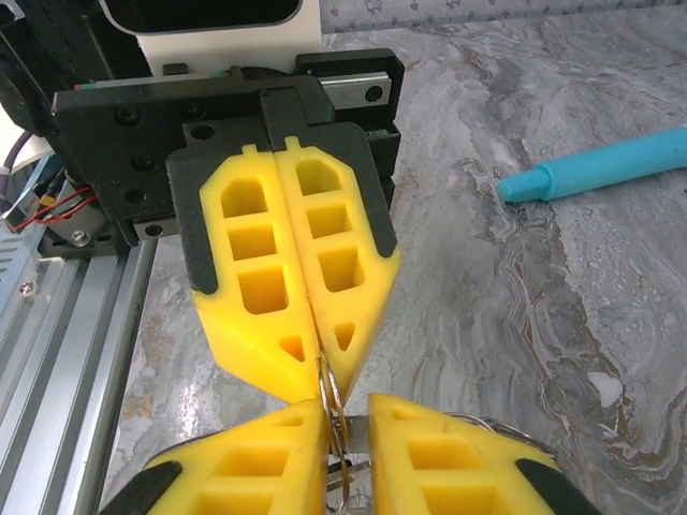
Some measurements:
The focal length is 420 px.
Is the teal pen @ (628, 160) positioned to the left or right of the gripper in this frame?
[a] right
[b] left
a
